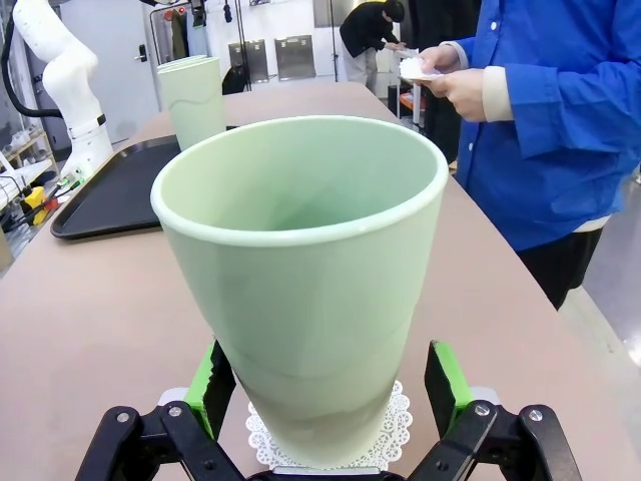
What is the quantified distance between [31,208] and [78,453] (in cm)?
86.8

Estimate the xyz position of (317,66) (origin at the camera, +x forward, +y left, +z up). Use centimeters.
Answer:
(380.3, 7.2, 212.6)

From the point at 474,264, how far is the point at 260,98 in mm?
764

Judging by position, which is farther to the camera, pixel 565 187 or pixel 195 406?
pixel 565 187

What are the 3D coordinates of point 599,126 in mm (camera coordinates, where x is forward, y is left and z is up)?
(322, -324, 148)

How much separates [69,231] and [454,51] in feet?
2.124

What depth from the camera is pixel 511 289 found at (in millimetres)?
275

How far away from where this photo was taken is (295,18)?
11.209 feet

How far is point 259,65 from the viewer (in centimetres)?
371.8

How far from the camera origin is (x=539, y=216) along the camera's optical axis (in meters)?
0.459

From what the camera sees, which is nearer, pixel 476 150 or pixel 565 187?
pixel 565 187

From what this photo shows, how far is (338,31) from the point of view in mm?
3552

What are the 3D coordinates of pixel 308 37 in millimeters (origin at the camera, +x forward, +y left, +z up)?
(3583, 171, 2400)

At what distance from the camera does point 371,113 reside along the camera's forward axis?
692mm

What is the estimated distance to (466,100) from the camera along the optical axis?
1.381ft

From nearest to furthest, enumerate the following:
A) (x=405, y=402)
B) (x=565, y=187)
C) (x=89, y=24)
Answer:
1. (x=405, y=402)
2. (x=565, y=187)
3. (x=89, y=24)

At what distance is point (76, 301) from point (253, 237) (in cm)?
32.5

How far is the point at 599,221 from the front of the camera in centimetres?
44.4

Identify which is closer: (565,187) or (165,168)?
(165,168)

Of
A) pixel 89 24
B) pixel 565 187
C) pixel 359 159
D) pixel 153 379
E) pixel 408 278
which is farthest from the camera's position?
pixel 89 24

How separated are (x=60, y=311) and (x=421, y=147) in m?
0.346

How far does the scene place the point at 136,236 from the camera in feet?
1.237

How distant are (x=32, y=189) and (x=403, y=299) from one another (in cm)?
105.9
